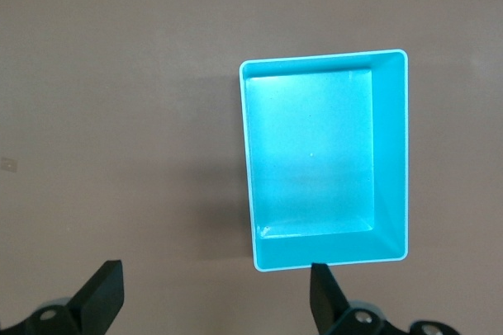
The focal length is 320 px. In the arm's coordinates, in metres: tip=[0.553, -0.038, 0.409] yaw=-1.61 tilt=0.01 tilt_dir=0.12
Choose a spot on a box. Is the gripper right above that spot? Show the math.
Box: at (391, 153)
Spot straight below the gripper: (232, 162)
Error right in the image ~ 0.254 m
Error up in the image ~ 0.020 m
Image right, in the arm's axes = (cos(yaw), sin(yaw)) = (cos(-1.61), sin(-1.61)) = (-0.039, -0.999)
Image up, in the arm's axes = (-sin(yaw), cos(yaw)) = (0.999, -0.039)
Move = error right * image right + error up * image up = 0.254 * (-0.039, -0.999) + 0.020 * (0.999, -0.039) = (0.010, -0.255) m
Goal = tip + move = (0.553, -0.038) + (0.010, -0.255) = (0.563, -0.293) m
Length of the move = sqrt(0.010**2 + (-0.255)**2) = 0.255 m
Lined up (within 0.02 m)? 0.255 >= 0.02, so no
